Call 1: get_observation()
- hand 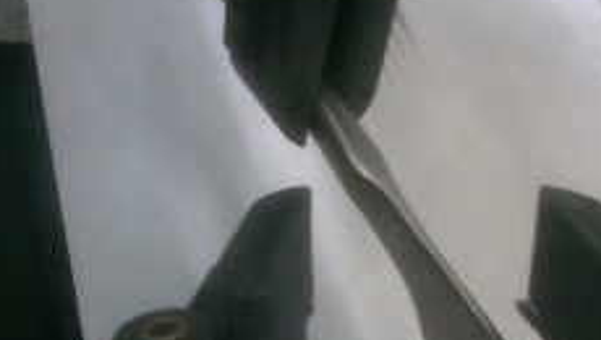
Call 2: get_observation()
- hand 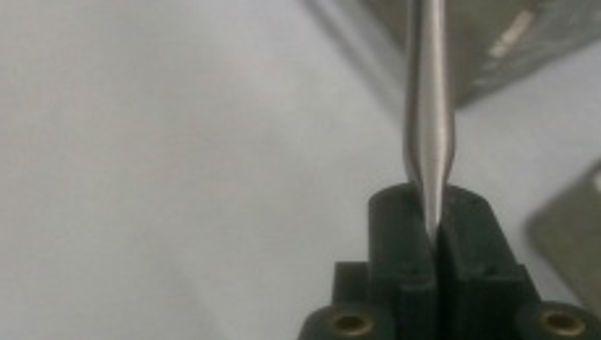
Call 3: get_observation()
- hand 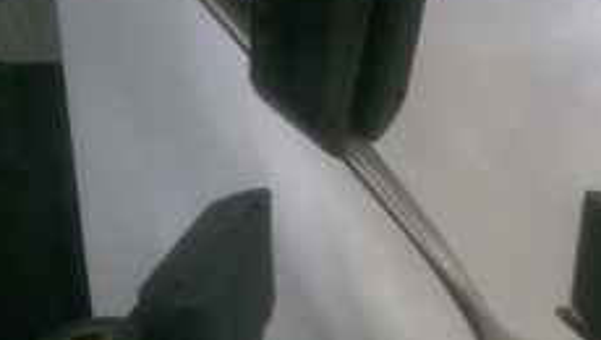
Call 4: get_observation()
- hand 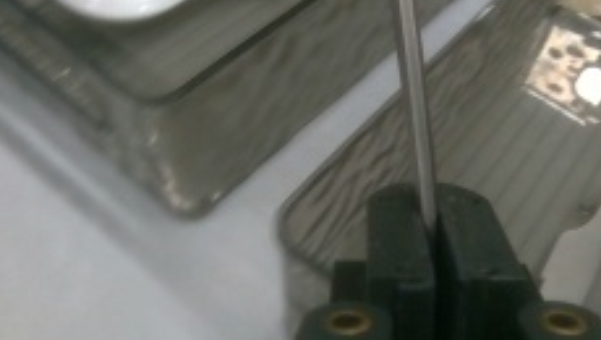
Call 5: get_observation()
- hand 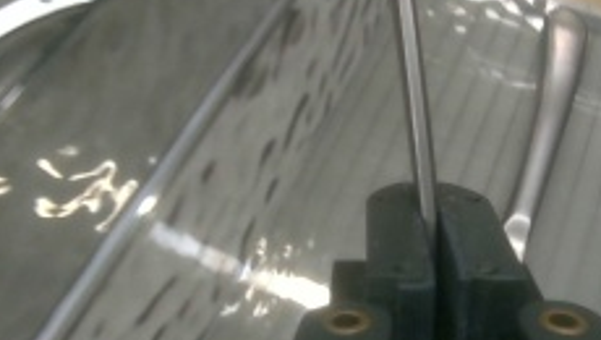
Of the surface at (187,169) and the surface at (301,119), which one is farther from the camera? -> The surface at (301,119).
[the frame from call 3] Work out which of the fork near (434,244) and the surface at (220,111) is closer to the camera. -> The fork near (434,244).
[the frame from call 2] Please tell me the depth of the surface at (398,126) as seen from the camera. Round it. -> Approx. 22 cm.
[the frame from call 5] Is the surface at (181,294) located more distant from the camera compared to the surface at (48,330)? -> No.
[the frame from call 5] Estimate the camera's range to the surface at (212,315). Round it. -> Approx. 19 cm.
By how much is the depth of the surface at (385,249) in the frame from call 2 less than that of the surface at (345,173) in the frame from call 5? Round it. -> 14 cm.
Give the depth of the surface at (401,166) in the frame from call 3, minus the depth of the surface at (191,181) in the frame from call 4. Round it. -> -3 cm.
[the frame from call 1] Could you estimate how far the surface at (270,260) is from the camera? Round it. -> Approx. 8 cm.
